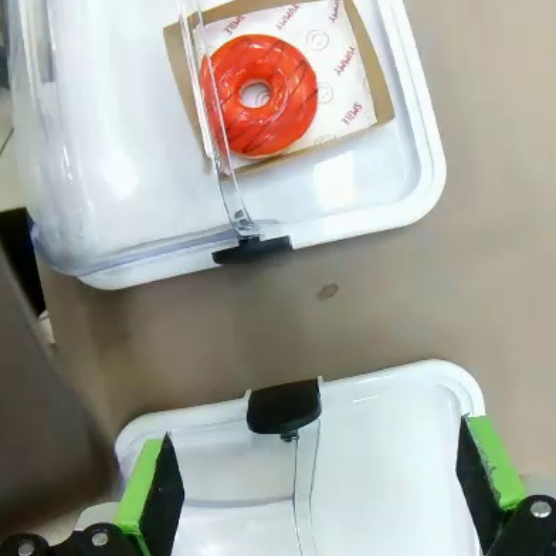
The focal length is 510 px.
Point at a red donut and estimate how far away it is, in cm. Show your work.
Location: (260, 132)
Edges: (220, 102), (315, 84)
Size in pixels = √((315 − 220)² + (102 − 84)²) = 97 px
True size ≈ 7.0 cm
Distance from the camera = focal length × true size ÷ size in pixels = 510 × 7.0 ÷ 97 = 36.8 cm
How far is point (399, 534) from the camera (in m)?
0.415
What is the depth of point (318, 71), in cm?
37.8
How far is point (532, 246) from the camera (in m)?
0.399
